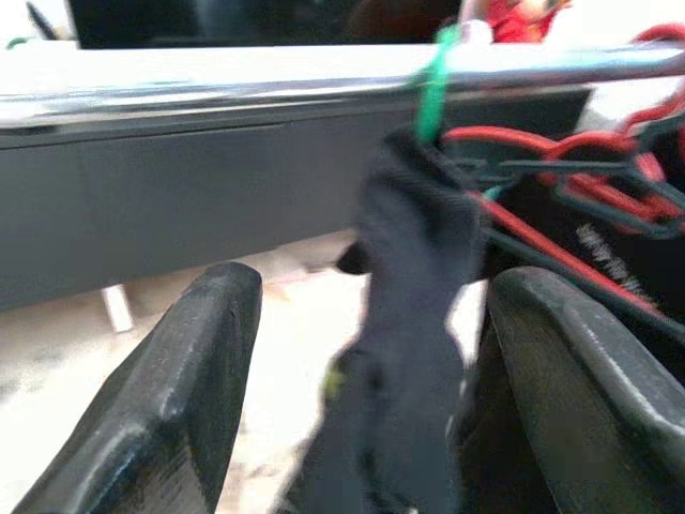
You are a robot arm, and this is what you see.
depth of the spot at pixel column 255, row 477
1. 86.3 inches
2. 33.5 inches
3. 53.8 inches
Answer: 2
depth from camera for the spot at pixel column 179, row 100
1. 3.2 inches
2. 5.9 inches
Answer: 2
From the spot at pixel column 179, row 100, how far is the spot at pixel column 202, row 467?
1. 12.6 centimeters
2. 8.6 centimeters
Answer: 1
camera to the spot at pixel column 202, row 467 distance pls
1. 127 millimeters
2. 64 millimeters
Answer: 2
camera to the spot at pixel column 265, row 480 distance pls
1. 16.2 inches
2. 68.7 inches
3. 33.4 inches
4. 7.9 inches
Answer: 3
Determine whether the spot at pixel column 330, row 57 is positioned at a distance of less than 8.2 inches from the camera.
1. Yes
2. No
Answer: 1
